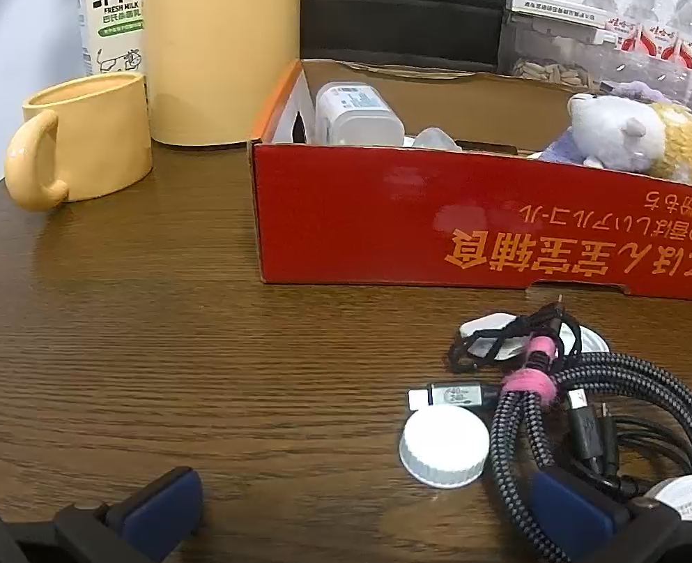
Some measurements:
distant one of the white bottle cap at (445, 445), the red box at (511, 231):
The red box
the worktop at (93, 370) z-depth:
19.9 centimeters
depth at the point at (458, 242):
23.6 centimeters
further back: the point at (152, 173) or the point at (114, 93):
The point at (152, 173)
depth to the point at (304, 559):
13.5 centimeters
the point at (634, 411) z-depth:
18.3 centimeters
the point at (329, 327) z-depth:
22.6 centimeters
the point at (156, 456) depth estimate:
16.4 centimeters
